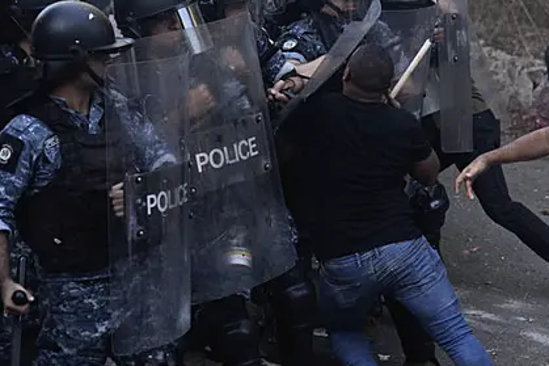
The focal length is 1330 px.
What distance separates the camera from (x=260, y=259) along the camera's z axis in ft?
17.4

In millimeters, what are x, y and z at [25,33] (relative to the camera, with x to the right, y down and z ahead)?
(-999, -599, 5396)

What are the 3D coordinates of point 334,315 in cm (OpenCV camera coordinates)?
(26, 58, 578)

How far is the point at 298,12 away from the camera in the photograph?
6.65m

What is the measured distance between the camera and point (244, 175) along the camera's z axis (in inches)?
205

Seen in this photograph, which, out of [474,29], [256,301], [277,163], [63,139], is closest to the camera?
[63,139]

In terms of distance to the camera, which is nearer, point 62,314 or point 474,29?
point 62,314

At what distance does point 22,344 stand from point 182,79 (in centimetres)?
126

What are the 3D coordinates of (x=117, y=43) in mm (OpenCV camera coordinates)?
(-561, -495, 4784)

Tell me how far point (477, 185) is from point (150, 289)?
309cm

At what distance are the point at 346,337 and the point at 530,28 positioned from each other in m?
6.67

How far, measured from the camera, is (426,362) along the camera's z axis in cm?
620

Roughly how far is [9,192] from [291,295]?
1652 mm

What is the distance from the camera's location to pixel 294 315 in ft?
18.9

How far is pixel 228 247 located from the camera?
17.0 ft

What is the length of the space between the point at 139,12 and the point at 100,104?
859 millimetres

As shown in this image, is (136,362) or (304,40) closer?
(136,362)

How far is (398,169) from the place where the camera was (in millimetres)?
5577

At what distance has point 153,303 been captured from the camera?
4.71m

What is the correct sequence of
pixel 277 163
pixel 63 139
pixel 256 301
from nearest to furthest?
pixel 63 139, pixel 277 163, pixel 256 301

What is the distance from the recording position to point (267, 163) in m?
5.32

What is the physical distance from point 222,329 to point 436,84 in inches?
77.9

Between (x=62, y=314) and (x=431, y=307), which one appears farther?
(x=431, y=307)
